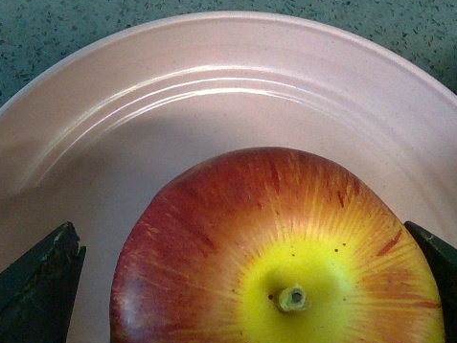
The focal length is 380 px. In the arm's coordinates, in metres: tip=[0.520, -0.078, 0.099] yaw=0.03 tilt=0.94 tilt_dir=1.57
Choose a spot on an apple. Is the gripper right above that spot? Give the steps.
Apple: at (274, 266)
Going straight down, the gripper lands at: (230, 227)
Error right in the image ≈ 0.005 m
Error up in the image ≈ -0.012 m
Image right, in the arm's axes = (cos(yaw), sin(yaw)) = (cos(0.03), sin(0.03)) = (1.000, 0.030)
Image up, in the arm's axes = (-sin(yaw), cos(yaw)) = (-0.030, 1.000)
Move = error right · image right + error up · image up = 0.005 · (1.000, 0.030) + (-0.012) · (-0.030, 1.000) = (0.005, -0.012) m
Target = tip + move = (0.520, -0.078) + (0.005, -0.012) = (0.525, -0.090) m
Length of the move = √(0.005² + (-0.012)²) = 0.013 m
Lined up (within 0.02 m)? 0.013 < 0.02, so yes
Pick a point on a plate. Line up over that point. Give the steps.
Plate: at (177, 94)
Going straight down, the gripper lands at: (230, 227)
Error right in the image ≈ -0.015 m
Error up in the image ≈ 0.056 m
Image right, in the arm's axes = (cos(yaw), sin(yaw)) = (cos(0.03), sin(0.03)) = (1.000, 0.030)
Image up, in the arm's axes = (-sin(yaw), cos(yaw)) = (-0.030, 1.000)
Move = error right · image right + error up · image up = -0.015 · (1.000, 0.030) + 0.056 · (-0.030, 1.000) = (-0.017, 0.056) m
Target = tip + move = (0.520, -0.078) + (-0.017, 0.056) = (0.503, -0.022) m
Length of the move = √((-0.017)² + 0.056²) = 0.059 m
Lined up before moving (within 0.02 m)? 0.059 ≥ 0.02, so no
